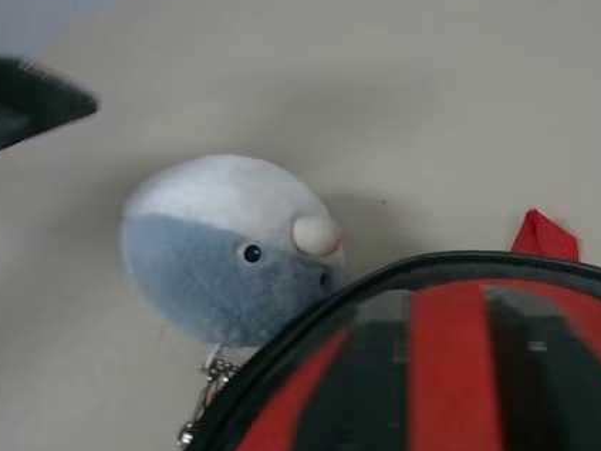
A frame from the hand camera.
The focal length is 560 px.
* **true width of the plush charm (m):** 0.064
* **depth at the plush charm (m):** 0.175
